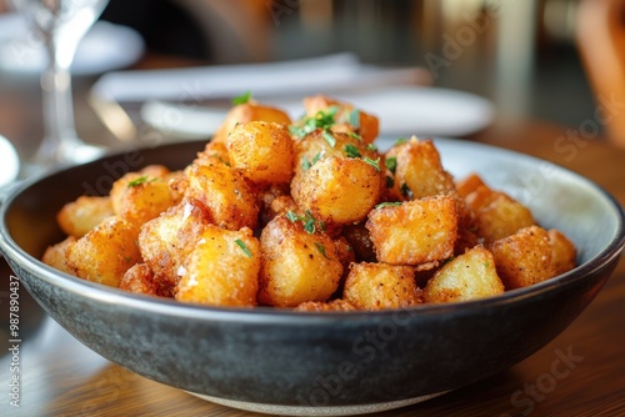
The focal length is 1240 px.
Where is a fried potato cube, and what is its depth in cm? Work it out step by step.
Pixel: (414, 231)
Opposite edges: (371, 239), (456, 224)
Span in pixels = sqrt((456 - 371)^2 + (239 - 224)^2) = 86 px
True span ≈ 3.2 cm
Distance from the camera = focal length * true span / span in pixels = 1240 * 3.2 / 86 = 46.1 cm
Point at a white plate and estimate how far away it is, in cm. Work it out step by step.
Pixel: (374, 101)
Opposite edges: (141, 116), (491, 109)
Span in pixels = sqrt((491 - 141)^2 + (116 - 109)^2) = 350 px
True span ≈ 21.9 cm
Distance from the camera = focal length * true span / span in pixels = 1240 * 21.9 / 350 = 77.6 cm
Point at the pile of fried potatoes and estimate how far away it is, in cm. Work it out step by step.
Pixel: (309, 222)
Opposite edges: (58, 219), (571, 245)
Span in pixels = sqrt((571 - 58)^2 + (245 - 219)^2) = 514 px
True span ≈ 19.7 cm
Distance from the camera = focal length * true span / span in pixels = 1240 * 19.7 / 514 = 47.5 cm
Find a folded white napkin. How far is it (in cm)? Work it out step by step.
Pixel: (251, 80)
Opposite edges: (94, 88), (426, 73)
Span in pixels = sqrt((426 - 94)^2 + (88 - 73)^2) = 332 px
True span ≈ 23.1 cm
Distance from the camera = focal length * true span / span in pixels = 1240 * 23.1 / 332 = 86.3 cm
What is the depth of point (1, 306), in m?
0.53
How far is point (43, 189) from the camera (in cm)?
53.8
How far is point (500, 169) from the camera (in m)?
0.58
